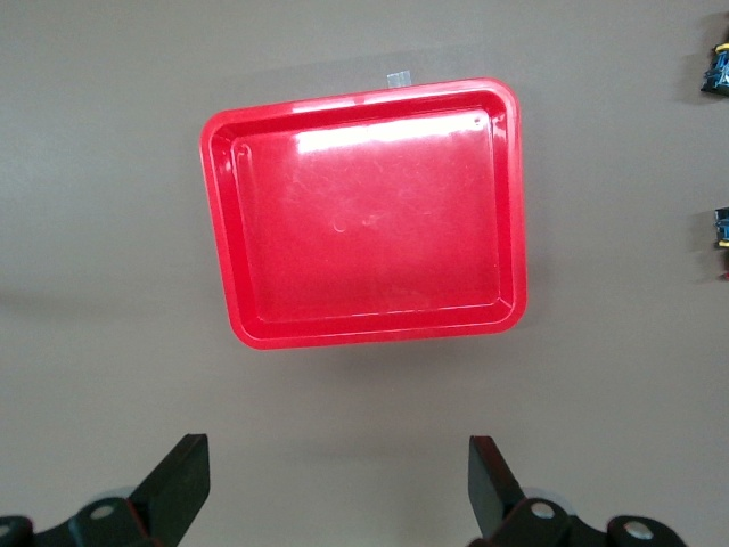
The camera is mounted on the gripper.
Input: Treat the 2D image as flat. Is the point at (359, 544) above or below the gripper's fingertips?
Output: below
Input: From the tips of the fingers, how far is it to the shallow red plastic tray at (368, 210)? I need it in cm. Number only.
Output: 35.6
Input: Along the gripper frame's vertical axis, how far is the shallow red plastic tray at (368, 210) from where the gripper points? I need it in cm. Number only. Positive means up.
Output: 10.9
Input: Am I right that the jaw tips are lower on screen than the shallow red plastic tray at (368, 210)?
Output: yes
